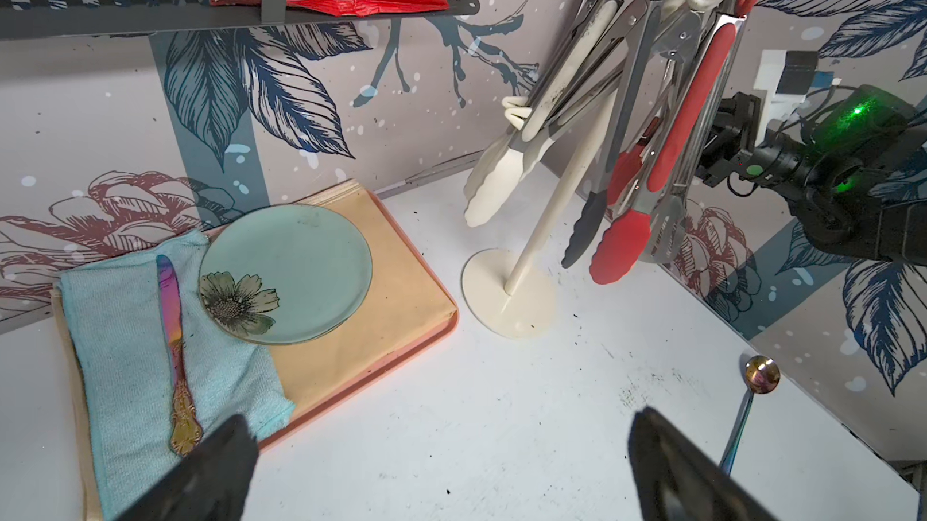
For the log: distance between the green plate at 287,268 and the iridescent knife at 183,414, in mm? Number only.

175

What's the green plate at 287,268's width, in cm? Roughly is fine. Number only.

20

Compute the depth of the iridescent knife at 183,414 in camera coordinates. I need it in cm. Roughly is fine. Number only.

36

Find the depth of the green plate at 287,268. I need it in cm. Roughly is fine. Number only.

49

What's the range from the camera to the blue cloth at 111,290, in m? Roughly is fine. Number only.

0.41

